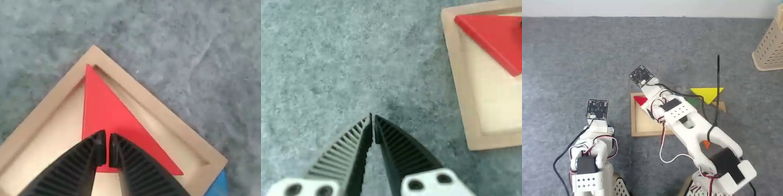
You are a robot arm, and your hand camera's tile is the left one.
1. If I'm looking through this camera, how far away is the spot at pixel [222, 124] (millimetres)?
I'd estimate 170mm.
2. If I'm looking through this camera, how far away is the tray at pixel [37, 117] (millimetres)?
I'd estimate 144mm.
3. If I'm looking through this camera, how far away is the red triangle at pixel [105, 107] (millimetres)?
I'd estimate 140mm.
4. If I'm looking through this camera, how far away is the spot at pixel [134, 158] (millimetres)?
I'd estimate 105mm.
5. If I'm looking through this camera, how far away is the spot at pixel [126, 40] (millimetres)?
I'd estimate 166mm.
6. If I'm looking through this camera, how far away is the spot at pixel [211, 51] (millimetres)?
I'd estimate 175mm.
